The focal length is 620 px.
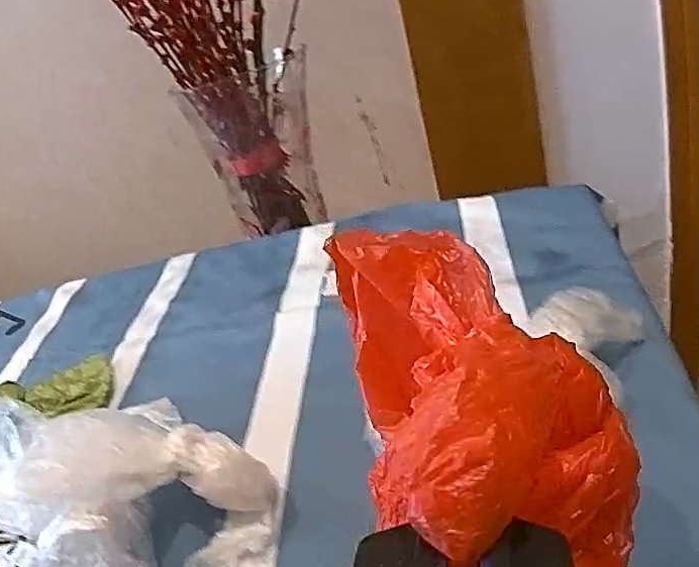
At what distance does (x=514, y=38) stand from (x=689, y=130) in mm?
297

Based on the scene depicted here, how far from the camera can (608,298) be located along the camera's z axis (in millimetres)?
344

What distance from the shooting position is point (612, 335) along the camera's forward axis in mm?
295

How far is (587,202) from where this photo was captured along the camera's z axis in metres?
0.452

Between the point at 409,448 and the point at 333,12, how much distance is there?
797mm

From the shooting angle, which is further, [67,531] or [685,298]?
[685,298]

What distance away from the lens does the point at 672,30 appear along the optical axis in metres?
0.737

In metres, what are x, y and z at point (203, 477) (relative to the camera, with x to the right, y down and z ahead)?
(-0.067, 0.085, 0.265)

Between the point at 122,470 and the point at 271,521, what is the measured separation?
7.2 cm

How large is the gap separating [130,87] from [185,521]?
76.4 cm

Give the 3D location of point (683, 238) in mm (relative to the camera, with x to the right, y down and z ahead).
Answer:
(532, -79, 900)

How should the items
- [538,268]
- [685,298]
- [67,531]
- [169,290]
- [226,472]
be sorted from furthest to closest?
[685,298], [169,290], [538,268], [226,472], [67,531]

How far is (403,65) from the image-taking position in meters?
0.824

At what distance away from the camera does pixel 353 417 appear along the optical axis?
31.7 cm

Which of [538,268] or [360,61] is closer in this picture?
[538,268]

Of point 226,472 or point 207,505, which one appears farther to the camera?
point 207,505

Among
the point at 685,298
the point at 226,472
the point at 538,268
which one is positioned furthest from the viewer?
the point at 685,298

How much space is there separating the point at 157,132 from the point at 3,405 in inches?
26.53

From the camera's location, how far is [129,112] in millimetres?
897

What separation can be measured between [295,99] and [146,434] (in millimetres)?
364

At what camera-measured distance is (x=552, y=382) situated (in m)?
0.112

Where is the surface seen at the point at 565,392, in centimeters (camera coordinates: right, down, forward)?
(4.1, 2.1, 11.3)

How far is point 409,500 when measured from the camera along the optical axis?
0.096 metres
